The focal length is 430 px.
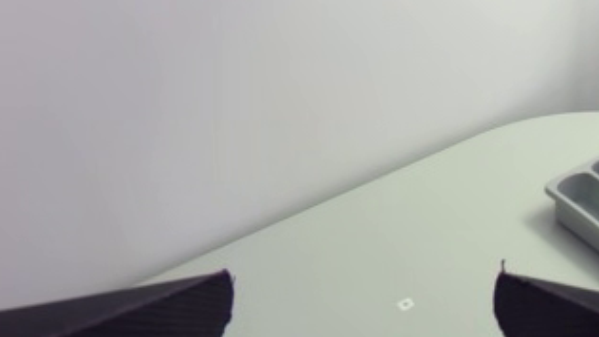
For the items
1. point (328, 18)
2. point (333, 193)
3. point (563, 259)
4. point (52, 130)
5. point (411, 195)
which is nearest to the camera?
point (563, 259)

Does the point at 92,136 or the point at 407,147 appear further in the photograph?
the point at 407,147

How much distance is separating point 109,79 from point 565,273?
2.140ft

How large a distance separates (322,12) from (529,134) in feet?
1.551

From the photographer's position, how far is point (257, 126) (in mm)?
648

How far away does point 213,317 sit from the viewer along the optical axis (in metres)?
0.097

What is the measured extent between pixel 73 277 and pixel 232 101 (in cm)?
38.3

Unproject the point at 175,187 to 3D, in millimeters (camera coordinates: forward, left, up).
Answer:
(636, 188, -27)

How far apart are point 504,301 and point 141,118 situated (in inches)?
22.22

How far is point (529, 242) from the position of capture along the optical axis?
528mm

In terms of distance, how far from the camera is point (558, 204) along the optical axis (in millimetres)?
519

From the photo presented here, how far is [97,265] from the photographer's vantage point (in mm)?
630

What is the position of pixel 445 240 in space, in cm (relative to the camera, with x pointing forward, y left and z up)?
(57.9, -20.6, -10.2)

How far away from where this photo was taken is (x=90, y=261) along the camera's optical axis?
62.3cm

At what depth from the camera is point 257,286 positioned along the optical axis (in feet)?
1.941

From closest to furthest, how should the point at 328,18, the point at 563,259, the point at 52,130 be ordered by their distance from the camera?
the point at 563,259, the point at 52,130, the point at 328,18

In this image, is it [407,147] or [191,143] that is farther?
[407,147]

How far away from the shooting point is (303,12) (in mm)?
598

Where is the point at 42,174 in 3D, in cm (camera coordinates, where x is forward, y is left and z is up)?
(54.2, 37.2, -0.4)

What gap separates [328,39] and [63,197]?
0.458 m

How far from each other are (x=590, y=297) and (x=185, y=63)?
1.877ft

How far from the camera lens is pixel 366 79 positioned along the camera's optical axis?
682 mm

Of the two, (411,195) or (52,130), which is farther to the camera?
(411,195)
